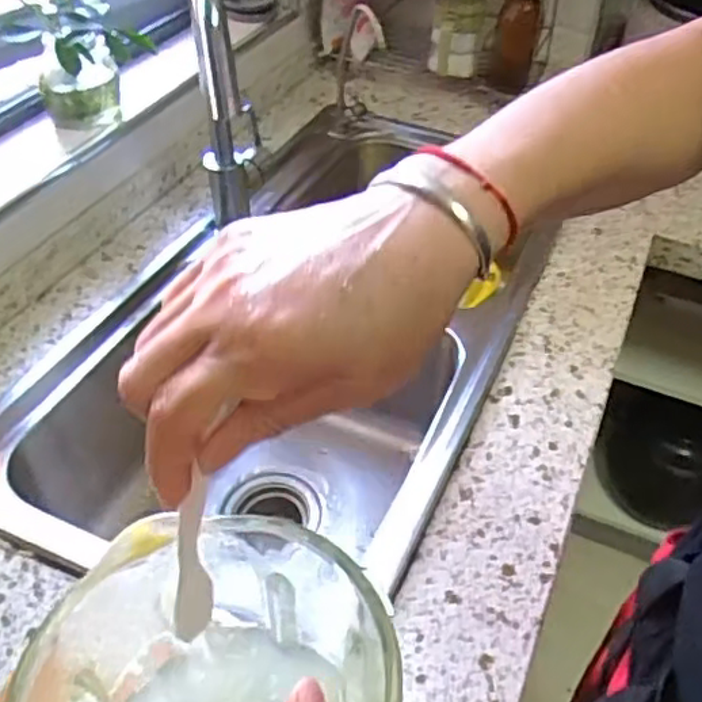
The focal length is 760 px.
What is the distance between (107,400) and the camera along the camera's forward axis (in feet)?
2.546

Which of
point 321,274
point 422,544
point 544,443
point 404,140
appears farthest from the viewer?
point 404,140

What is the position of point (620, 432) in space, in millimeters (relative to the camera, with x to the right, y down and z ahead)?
(481, 146, 1344)

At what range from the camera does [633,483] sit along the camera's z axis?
1335 millimetres

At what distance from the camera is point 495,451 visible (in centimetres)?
69.0

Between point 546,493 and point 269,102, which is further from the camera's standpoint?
point 269,102

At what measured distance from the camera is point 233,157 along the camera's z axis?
840mm

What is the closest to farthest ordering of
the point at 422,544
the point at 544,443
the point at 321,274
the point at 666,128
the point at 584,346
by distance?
1. the point at 321,274
2. the point at 666,128
3. the point at 422,544
4. the point at 544,443
5. the point at 584,346

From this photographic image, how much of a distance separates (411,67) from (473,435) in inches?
27.38

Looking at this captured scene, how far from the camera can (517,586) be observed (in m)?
0.603

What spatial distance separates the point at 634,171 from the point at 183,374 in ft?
0.728

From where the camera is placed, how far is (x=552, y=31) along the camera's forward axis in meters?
1.122

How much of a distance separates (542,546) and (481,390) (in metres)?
0.172

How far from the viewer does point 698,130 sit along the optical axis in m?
0.345

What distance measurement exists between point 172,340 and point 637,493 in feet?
4.087

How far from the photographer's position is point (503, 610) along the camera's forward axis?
1.937 ft

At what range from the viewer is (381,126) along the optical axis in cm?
108.9

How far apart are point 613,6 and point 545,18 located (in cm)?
21.9

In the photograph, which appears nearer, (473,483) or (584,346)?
(473,483)

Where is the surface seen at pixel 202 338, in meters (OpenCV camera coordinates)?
(-0.047, -0.005, 0.253)

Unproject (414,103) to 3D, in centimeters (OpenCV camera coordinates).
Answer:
(9.7, -37.8, 113.7)

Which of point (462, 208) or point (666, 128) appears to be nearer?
point (462, 208)

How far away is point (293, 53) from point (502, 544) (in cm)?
82.7
